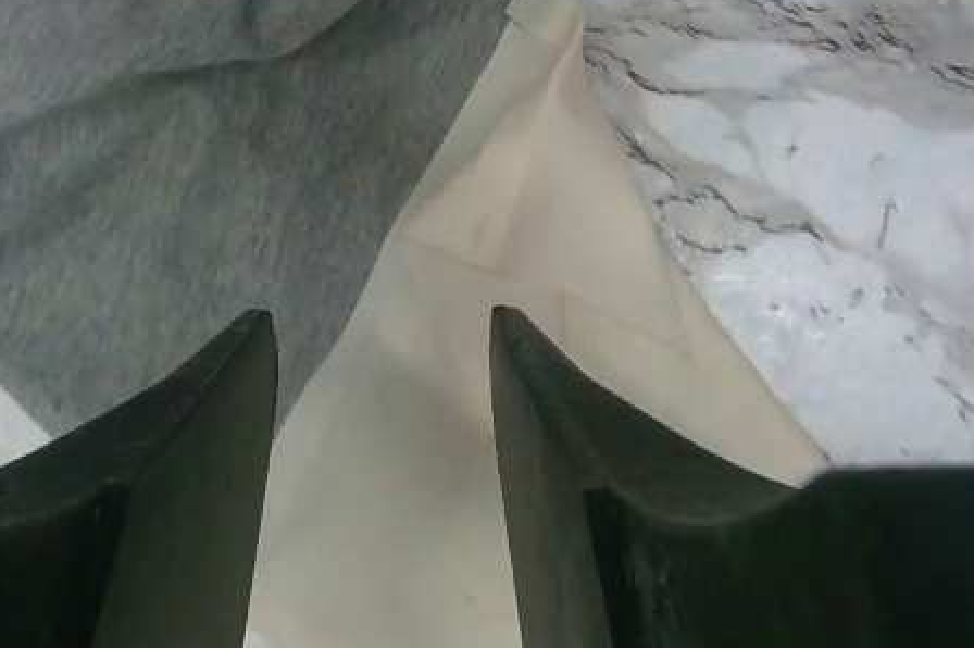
1. Sharing only one half of the picture, right or left, which half would mostly show the grey fabric at (x=111, y=66)?
Left
2. For someone looking through this camera's viewfinder, is the grey fabric at (x=111, y=66) on their right or left?
Left
